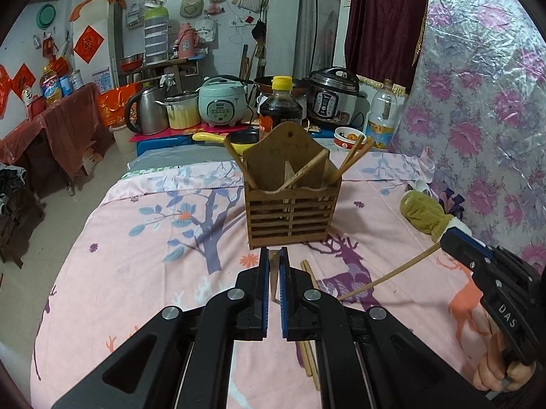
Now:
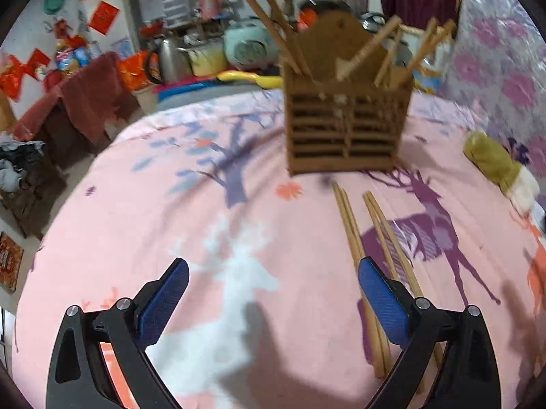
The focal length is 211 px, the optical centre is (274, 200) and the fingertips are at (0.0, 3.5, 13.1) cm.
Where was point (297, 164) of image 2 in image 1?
[254, 242]
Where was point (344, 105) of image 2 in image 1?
[287, 204]
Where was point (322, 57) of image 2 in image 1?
[274, 162]
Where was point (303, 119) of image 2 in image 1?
[258, 215]
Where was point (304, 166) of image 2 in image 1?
[260, 243]
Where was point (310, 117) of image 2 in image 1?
[263, 214]
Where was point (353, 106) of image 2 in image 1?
[294, 205]
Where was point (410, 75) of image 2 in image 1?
[338, 176]
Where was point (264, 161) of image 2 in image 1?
[232, 236]
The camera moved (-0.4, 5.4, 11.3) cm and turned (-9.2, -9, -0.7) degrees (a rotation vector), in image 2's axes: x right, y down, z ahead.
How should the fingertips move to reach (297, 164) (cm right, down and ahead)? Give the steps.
Same point in image 1: (254, 242)
Lens distortion: small
With the camera's turn undone = (254, 242) rotated by (9.2, 9, 0.7) degrees = (287, 207)
Shift in y = 207 - 164 = 43 px
Pixels from centre = 207 - 200 = 7 px
Depth = (focal length * move down - pixels from centre * move ahead) / shift = (211 * 5.4 - 7 * 11.3) / 43 = (1139.4 - 79.1) / 43 = 1060.3 / 43 = 24.7 cm
Right of the camera = (x - centre x) * depth / focal length = (297 - 274) * 24.7 / 211 = 2.7 cm
Down from the camera = (y - centre y) * depth / focal length = (164 - 200) * 24.7 / 211 = -4.2 cm
Offset = (right, down, depth) - fingertips = (2.7, -4.2, 24.7) - (0.0, 3.5, 13.1) = (2.7, -7.7, 11.6) cm
Between the fingers? no
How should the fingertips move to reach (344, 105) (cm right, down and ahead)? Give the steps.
Same point in image 1: (287, 204)
Lens distortion: too large to triangulate
Estimated depth: about 19.2 cm
Right of the camera: about 7.3 cm
Down from the camera: about -9.8 cm
Offset = (right, down, depth) - fingertips = (7.3, -9.8, 19.2) - (0.0, 3.5, 13.1) = (7.3, -13.3, 6.1) cm
Between the fingers? no
